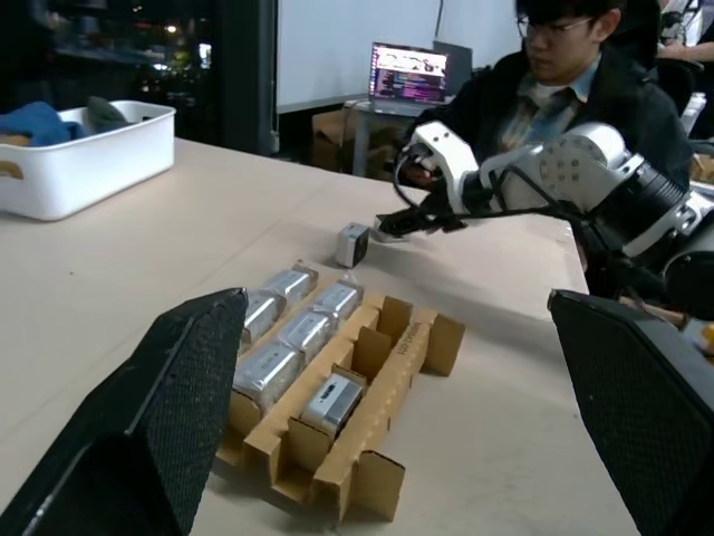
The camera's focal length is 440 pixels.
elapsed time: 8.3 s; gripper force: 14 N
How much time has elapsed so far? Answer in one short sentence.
The elapsed time is 8.3 s.
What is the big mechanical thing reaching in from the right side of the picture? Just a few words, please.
A white and black robot arm
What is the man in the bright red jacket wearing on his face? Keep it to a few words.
Glasses, but his jacket is dark.
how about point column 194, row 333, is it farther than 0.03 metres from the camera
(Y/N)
Y
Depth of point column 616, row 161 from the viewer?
0.331 metres
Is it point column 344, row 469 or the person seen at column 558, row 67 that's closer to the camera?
Point column 344, row 469
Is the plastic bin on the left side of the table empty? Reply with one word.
No
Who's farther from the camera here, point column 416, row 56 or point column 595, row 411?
Point column 416, row 56
